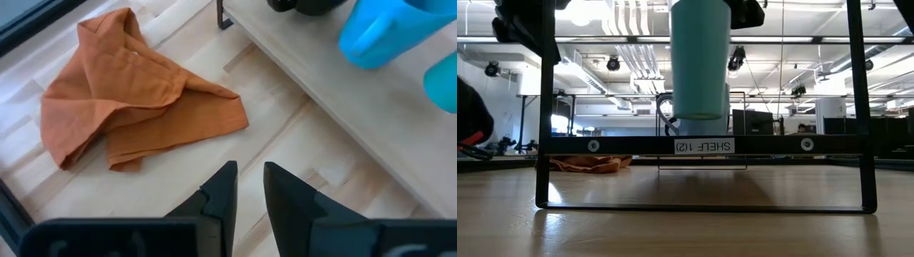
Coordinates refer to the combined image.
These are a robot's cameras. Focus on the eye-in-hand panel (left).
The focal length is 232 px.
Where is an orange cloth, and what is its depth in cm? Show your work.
Position in the image: (136, 93)
Edge pixels: (99, 16), (155, 153)
Span in pixels = √((155 − 99)² + (153 − 16)²) = 148 px
Physical span ≈ 20.0 cm
Depth = focal length × physical span / span in pixels = 232 × 20.0 / 148 = 31.4 cm
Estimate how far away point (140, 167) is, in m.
0.296
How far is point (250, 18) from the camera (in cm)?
30.6
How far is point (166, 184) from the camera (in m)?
0.294
